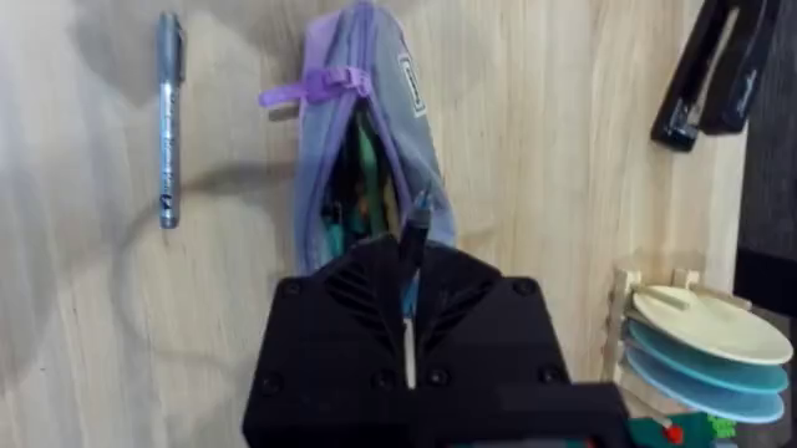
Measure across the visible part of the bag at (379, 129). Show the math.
True span ≈ 8.2 cm
Endpoints: (299, 147), (426, 119)
Span in the image = sqrt((426 - 299)^2 + (147 - 119)^2) = 130 px
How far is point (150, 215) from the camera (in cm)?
32.0
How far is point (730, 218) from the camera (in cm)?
45.6
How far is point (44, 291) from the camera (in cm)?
31.0
